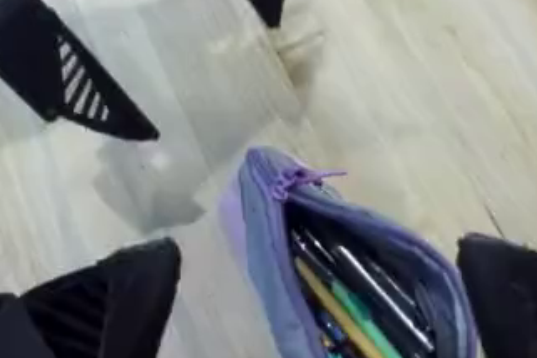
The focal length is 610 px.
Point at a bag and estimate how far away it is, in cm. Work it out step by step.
Pixel: (280, 191)
Endpoints: (275, 338), (408, 232)
Size in the image = √((408 − 275)² + (338 − 232)²) = 170 px
Actual size ≈ 10.1 cm
Depth = focal length × actual size / size in the image = 610 × 10.1 / 170 = 36.2 cm
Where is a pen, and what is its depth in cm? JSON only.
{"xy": [313, 278], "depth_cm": 41.7}
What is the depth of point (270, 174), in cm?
39.0
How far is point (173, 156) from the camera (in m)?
0.489
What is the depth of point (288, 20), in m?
0.530
